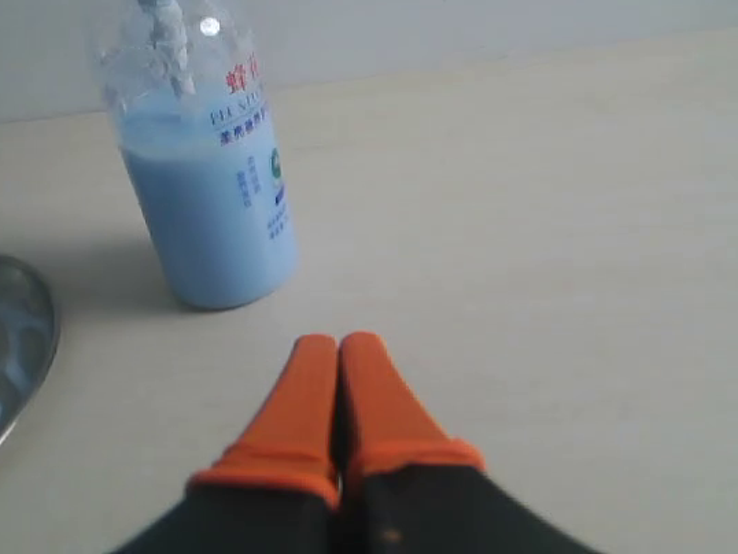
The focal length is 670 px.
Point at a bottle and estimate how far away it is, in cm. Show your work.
Pixel: (211, 203)
Edge pixels: (113, 117), (261, 82)
Size in the image = sqrt((261 - 113)^2 + (117 - 82)^2) = 152 px
Real size ≈ 7.9 cm
Distance = focal length * real size / size in the image = 670 * 7.9 / 152 = 34.8 cm
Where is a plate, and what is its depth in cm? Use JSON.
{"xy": [33, 307], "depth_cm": 43.5}
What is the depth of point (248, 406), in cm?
35.0
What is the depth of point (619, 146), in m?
0.516
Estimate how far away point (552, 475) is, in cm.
29.7
